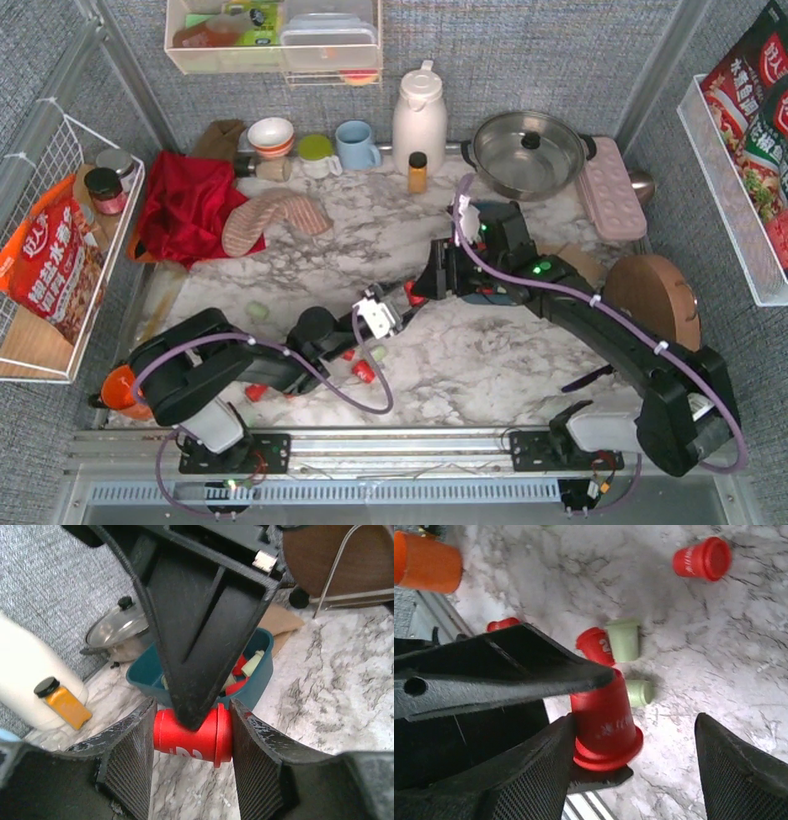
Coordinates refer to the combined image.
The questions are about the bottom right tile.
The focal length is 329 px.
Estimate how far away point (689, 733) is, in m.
0.32
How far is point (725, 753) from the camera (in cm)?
9.8
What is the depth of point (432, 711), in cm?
13.7
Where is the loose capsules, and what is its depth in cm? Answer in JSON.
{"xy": [703, 558], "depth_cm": 26.5}
